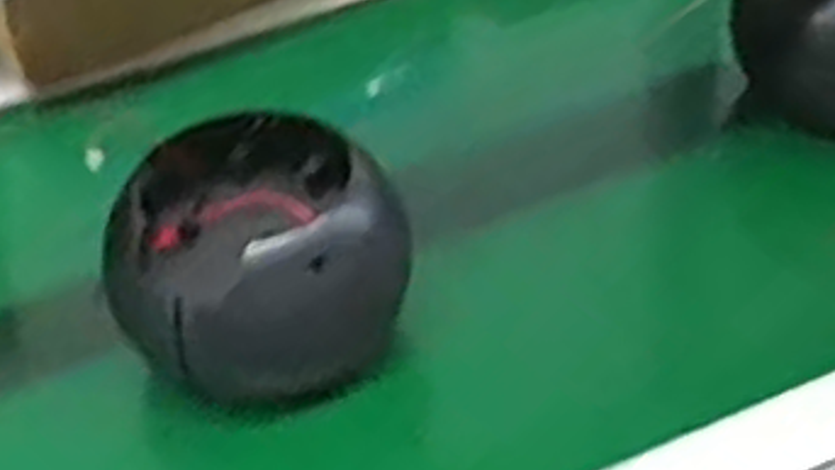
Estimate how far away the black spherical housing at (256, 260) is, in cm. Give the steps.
Endpoints: (103, 258), (412, 258)
Physical size ≈ 13.6 cm
Apparent size = 412 - 103 = 309 px
Focal length ≈ 1450 px
Depth = focal length * physical size / apparent size = 1450 * 13.6 / 309 = 63.8 cm
